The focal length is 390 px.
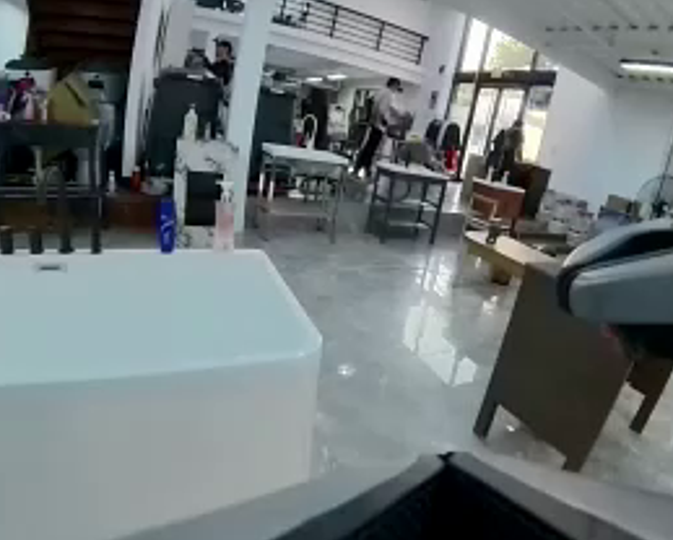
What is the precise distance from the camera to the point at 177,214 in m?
2.983

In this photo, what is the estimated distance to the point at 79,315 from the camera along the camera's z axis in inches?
48.90

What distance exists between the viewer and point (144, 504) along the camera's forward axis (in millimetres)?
883

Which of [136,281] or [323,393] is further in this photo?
[323,393]

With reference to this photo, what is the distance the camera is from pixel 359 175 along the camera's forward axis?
16.891ft

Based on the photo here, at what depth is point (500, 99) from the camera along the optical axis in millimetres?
5376

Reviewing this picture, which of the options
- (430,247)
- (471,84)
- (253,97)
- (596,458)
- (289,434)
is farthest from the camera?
(471,84)

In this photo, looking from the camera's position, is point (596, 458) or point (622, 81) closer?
point (596, 458)

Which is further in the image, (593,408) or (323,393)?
(323,393)

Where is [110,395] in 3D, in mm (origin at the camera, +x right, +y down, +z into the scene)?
(-457, 245, 747)

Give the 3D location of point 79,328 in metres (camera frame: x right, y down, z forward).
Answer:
(-0.865, 0.190, 1.254)

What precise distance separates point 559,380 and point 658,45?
4.430 metres

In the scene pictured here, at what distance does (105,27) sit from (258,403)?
491.1cm

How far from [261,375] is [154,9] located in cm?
367.7

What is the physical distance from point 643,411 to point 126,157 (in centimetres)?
408.5

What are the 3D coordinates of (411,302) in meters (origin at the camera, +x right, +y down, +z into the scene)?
(0.521, 0.229, 2.702)

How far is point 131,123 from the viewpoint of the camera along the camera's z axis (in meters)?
3.193

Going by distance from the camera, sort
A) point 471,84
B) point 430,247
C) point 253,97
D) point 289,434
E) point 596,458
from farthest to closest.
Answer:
point 471,84 → point 430,247 → point 253,97 → point 596,458 → point 289,434

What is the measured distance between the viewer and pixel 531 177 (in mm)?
5485

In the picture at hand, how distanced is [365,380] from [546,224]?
490.4 centimetres

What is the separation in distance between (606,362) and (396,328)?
141.4 cm

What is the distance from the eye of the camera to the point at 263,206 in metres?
3.569

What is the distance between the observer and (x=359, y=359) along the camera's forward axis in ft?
6.437
